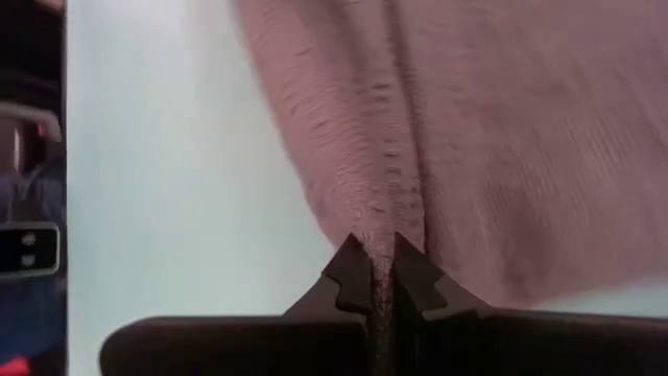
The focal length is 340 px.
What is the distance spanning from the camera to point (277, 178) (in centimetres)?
23.9

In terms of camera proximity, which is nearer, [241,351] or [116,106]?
[241,351]

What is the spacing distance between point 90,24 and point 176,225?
10.68 inches

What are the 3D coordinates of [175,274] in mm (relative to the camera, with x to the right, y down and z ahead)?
(-133, 71, 282)

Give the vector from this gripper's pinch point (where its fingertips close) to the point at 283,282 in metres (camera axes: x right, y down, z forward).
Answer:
(-0.045, 0.044, 0.116)

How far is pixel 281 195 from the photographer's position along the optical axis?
23.6 cm

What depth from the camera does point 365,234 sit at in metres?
0.104

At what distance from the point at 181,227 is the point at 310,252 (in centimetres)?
13.5

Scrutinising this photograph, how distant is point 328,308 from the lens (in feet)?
0.196

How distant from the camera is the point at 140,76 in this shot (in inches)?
13.10

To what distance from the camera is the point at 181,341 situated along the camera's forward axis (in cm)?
3.4

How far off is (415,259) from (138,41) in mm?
373

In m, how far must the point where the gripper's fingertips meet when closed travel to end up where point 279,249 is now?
0.133

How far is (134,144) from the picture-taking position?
0.334 m

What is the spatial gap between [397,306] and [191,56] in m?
0.300

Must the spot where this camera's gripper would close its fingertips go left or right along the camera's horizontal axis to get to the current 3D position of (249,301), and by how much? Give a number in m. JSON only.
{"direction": "left", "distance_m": 0.070}

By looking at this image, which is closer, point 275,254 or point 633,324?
point 633,324

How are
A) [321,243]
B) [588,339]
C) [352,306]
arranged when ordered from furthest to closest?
[321,243] → [352,306] → [588,339]

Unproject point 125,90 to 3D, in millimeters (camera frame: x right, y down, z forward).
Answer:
(-214, -101, 343)

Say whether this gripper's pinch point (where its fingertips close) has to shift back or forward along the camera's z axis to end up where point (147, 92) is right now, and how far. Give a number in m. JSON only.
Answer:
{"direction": "forward", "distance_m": 0.218}

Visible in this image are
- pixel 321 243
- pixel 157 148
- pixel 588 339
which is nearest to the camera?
pixel 588 339

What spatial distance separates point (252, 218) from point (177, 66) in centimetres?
17.0

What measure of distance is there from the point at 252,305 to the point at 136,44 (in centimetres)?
28.7

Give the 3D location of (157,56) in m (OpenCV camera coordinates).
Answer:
(-0.171, -0.127, 0.322)

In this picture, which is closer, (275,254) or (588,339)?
(588,339)

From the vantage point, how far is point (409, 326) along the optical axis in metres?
0.067

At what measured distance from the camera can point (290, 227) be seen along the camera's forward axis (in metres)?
0.228
